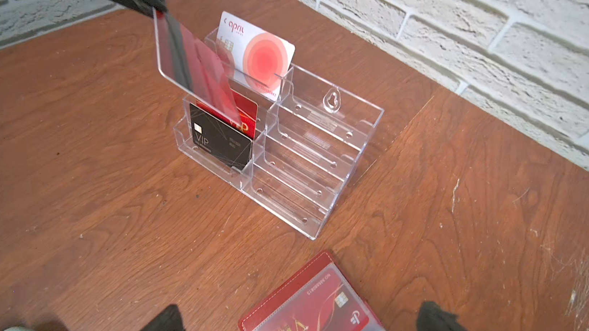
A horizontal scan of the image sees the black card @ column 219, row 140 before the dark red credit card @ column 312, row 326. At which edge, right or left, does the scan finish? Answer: Right
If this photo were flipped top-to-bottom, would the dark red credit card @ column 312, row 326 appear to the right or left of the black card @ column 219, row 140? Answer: Right
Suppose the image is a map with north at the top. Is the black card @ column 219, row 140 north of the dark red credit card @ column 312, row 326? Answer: Yes
